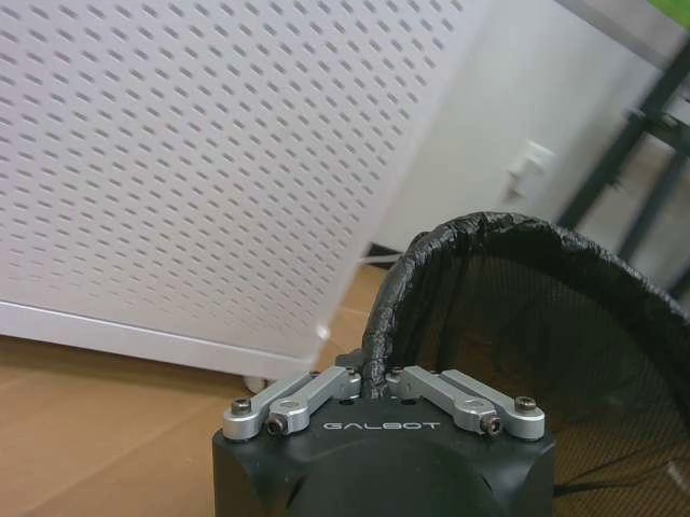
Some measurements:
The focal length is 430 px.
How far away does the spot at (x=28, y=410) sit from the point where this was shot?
~455 mm
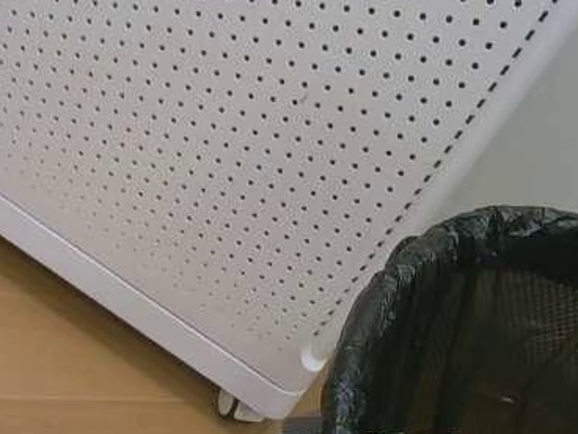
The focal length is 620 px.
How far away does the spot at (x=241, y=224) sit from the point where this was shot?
~569 mm
